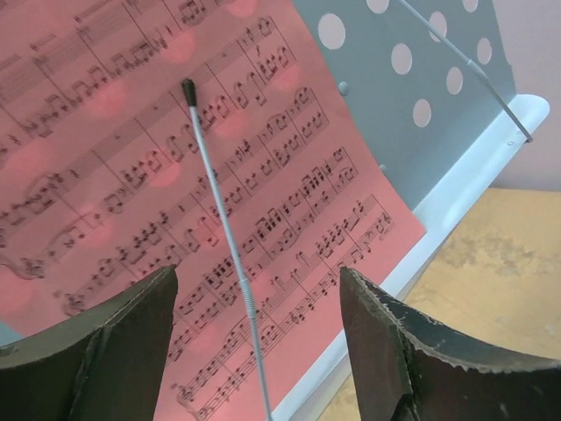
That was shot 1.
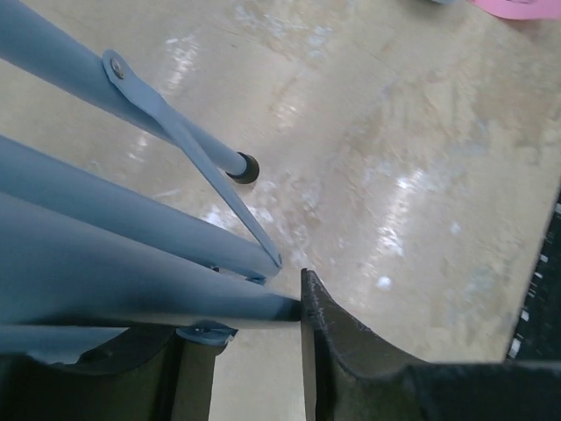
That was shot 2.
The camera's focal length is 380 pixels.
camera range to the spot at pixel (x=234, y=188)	27 cm
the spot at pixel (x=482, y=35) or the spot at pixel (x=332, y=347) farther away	The spot at pixel (x=482, y=35)
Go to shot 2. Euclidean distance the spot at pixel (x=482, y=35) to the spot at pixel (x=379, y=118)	12 cm
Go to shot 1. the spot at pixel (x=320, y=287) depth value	24 cm
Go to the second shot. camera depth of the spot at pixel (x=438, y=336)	28 cm
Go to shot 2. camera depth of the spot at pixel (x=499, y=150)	30 cm
